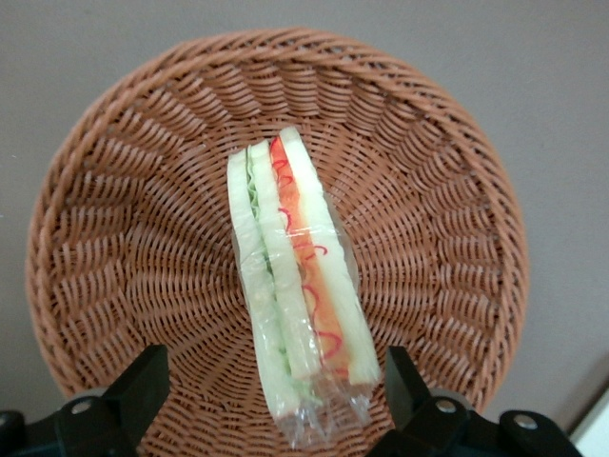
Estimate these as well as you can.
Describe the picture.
A sandwich in clear wrapping lies in a round brown woven basket on a grey surface, with two black gripper fingers at the bottom edge.
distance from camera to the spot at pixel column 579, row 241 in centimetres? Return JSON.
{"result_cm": 27.1}
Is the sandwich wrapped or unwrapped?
Wrapped in clear plastic
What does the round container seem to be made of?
Woven wicker or rattan-like strands
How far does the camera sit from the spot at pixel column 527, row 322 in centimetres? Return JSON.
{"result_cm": 28.1}
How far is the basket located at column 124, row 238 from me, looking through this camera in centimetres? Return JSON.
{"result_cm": 25.2}
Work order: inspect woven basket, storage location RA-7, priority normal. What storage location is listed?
RA-7
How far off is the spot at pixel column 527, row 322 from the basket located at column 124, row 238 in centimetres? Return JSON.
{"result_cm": 30.2}
